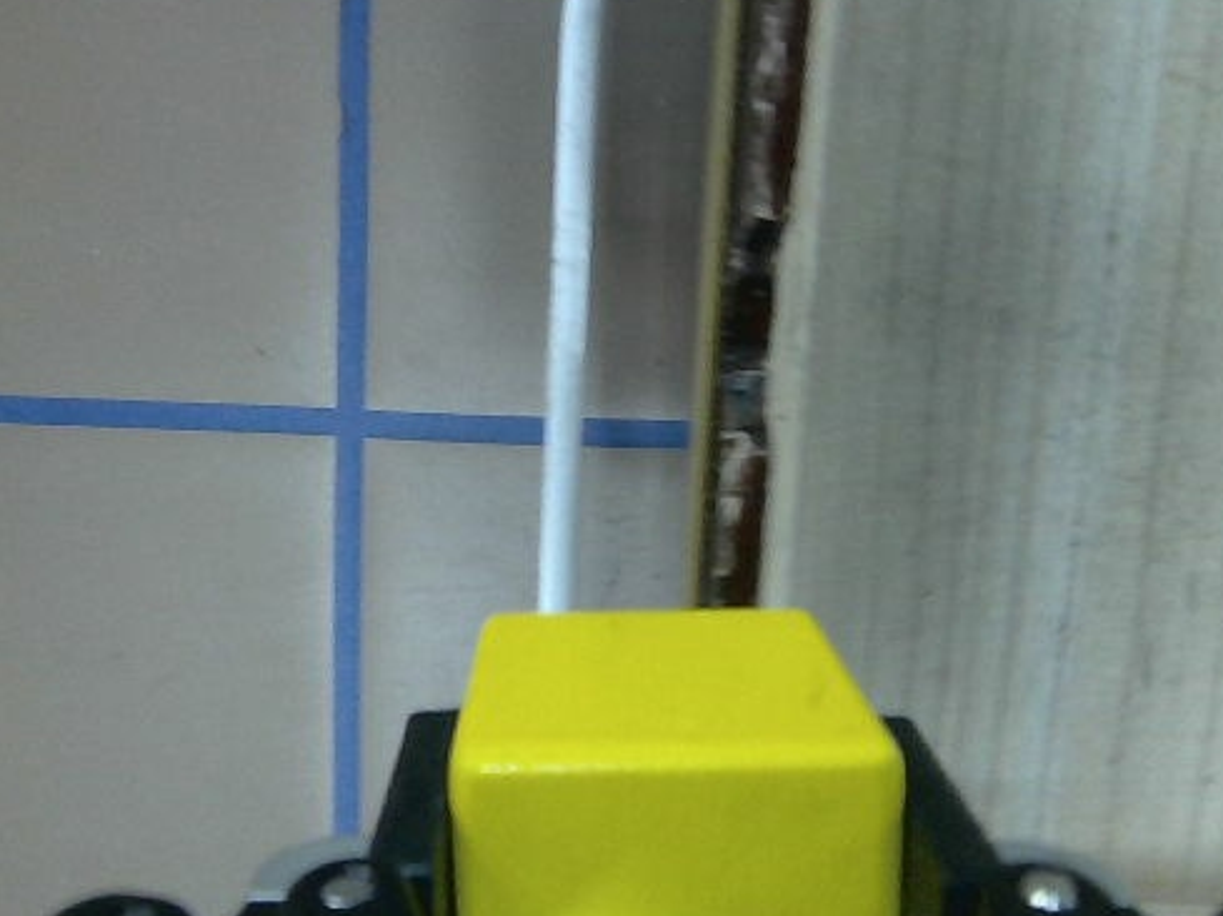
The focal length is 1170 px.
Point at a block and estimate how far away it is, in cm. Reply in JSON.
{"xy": [676, 779], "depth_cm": 13.1}
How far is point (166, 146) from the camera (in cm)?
39.0
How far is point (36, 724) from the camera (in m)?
0.438
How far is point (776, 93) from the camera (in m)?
0.198
